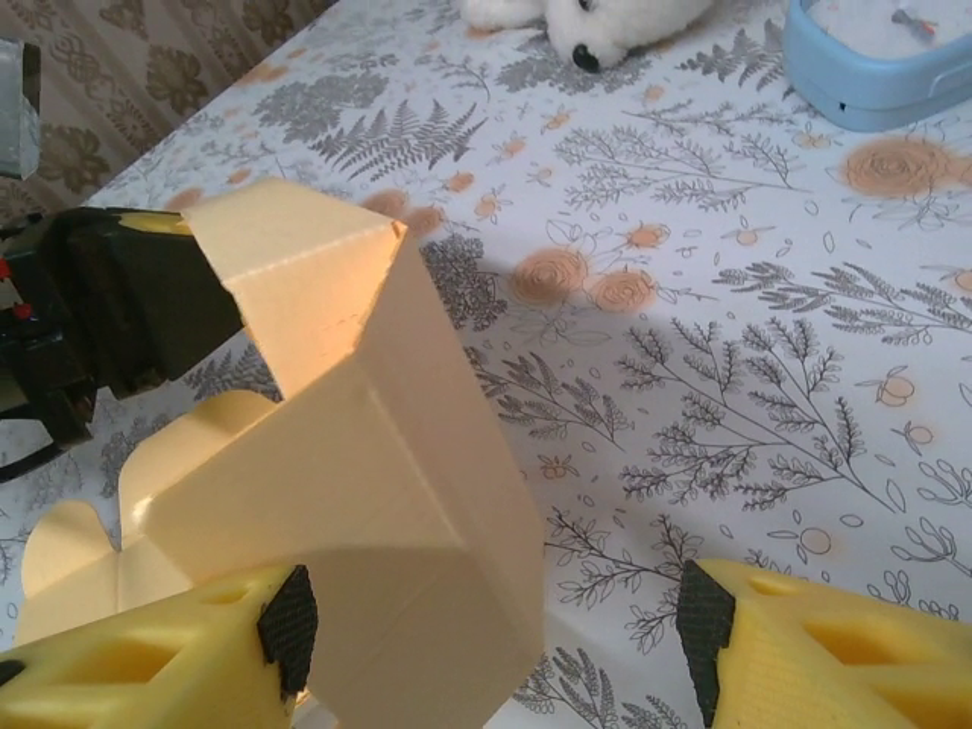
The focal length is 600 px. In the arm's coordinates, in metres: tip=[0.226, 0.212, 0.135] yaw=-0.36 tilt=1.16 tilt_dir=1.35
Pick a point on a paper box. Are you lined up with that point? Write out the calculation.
Paper box: pixel (375, 479)
Spot straight below the gripper: (618, 719)
Gap right in the picture ~ -0.018 m
Gap up in the picture ~ 0.017 m
Picture right, in the arm's axes = (cos(yaw), sin(yaw)) = (cos(-0.36), sin(-0.36)) = (0.936, -0.352)
Picture up, in the arm's axes = (-sin(yaw), cos(yaw)) = (0.352, 0.936)
Move = gap right * picture right + gap up * picture up = -0.018 * (0.936, -0.352) + 0.017 * (0.352, 0.936) = (-0.011, 0.022) m
New position = tip + move = (0.226, 0.212) + (-0.011, 0.022) = (0.215, 0.234) m
Length of the move = sqrt((-0.011)**2 + 0.022**2) = 0.025 m
Lined up (within 0.02 m)? 0.025 >= 0.02, so no
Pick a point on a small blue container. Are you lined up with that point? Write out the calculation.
Small blue container: pixel (866, 94)
Spot straight below the gripper: (618, 719)
Gap right in the picture ~ 0.162 m
Gap up in the picture ~ 0.246 m
Picture right, in the arm's axes = (cos(yaw), sin(yaw)) = (cos(-0.36), sin(-0.36)) = (0.936, -0.352)
Picture up, in the arm's axes = (-sin(yaw), cos(yaw)) = (0.352, 0.936)
Move = gap right * picture right + gap up * picture up = 0.162 * (0.936, -0.352) + 0.246 * (0.352, 0.936) = (0.238, 0.173) m
New position = tip + move = (0.226, 0.212) + (0.238, 0.173) = (0.464, 0.385) m
Length of the move = sqrt(0.238**2 + 0.173**2) = 0.294 m
Lined up (within 0.02 m)? 0.294 >= 0.02, so no
